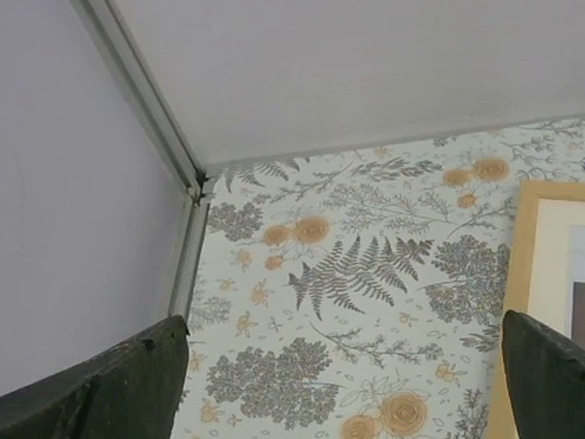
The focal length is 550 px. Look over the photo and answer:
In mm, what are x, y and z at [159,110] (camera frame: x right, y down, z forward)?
(-155, -127, 671)

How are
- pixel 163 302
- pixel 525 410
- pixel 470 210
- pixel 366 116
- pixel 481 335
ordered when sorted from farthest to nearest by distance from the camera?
pixel 366 116 > pixel 163 302 > pixel 470 210 > pixel 481 335 > pixel 525 410

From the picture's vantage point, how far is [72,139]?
53.3cm

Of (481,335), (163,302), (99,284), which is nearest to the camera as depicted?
(481,335)

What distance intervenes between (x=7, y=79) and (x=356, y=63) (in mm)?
341

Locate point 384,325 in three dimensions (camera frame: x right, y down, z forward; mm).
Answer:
(87, 101, 507)

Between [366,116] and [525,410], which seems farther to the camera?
[366,116]

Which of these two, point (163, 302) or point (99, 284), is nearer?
point (99, 284)

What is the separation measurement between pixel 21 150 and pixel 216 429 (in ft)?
0.932

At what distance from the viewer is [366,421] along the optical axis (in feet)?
1.473

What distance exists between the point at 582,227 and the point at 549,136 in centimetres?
14.2

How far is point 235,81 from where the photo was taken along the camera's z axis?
649 millimetres

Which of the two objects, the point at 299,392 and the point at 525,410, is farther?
the point at 299,392

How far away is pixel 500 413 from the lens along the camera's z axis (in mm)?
415

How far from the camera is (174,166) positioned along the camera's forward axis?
2.372ft

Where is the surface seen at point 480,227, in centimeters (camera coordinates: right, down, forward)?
(19.6, 0.8, 55.5)

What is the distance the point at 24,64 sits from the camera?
0.483 meters

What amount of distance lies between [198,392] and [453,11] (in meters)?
0.460

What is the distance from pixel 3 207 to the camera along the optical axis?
43.5 centimetres

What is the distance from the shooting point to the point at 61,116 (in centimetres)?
52.2

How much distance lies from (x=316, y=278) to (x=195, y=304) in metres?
0.132

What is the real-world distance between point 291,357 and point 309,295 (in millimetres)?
71

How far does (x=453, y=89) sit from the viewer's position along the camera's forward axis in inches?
24.83
